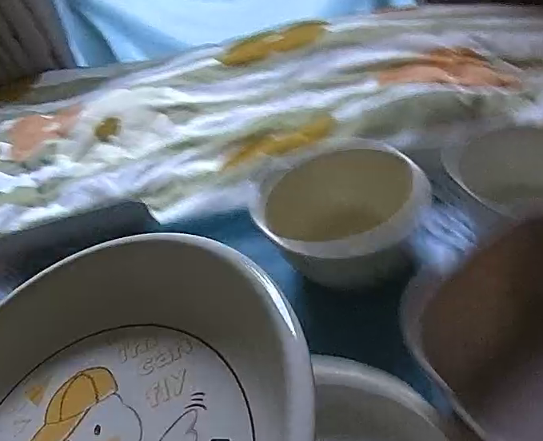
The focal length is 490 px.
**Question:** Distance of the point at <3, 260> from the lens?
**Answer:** 0.511 m

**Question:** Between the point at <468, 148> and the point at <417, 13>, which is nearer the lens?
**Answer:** the point at <468, 148>

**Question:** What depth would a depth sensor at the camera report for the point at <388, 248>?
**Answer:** 0.303 m

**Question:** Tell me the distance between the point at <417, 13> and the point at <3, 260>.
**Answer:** 1.076 m

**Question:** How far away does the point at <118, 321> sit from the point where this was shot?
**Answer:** 0.174 m

